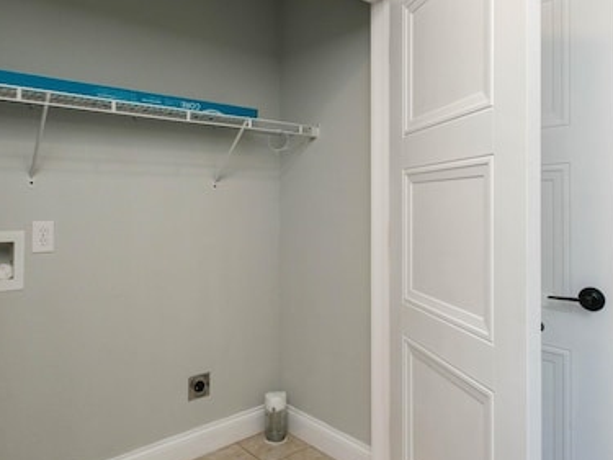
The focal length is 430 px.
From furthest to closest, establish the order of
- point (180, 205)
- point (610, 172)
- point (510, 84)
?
point (180, 205) → point (610, 172) → point (510, 84)

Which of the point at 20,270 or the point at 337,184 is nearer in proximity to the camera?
the point at 20,270

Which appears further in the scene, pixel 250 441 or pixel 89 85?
pixel 250 441

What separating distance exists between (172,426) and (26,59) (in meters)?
1.71

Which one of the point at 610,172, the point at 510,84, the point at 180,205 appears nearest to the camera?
the point at 510,84

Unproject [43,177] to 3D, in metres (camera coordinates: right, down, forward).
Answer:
(-1.05, -0.21, 1.69)

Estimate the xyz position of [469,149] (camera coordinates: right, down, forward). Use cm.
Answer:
(44, -22, 120)

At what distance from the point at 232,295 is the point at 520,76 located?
1.70m

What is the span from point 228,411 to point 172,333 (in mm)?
547

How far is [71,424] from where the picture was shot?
5.80ft

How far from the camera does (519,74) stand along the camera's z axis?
3.37 ft

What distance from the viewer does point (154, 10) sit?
198cm

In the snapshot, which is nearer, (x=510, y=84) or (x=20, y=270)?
(x=510, y=84)

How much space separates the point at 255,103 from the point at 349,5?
0.67m

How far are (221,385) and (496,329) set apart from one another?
5.12 feet

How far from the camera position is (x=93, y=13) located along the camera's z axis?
71.3 inches

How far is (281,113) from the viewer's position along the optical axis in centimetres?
245

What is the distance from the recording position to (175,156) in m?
2.05

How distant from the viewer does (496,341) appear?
3.60ft

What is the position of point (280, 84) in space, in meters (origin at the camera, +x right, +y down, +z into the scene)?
(-0.15, -0.83, 2.45)

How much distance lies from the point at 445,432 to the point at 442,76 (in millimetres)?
1093

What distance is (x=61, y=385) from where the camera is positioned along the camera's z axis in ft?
5.74

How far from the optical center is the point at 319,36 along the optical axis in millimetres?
2227
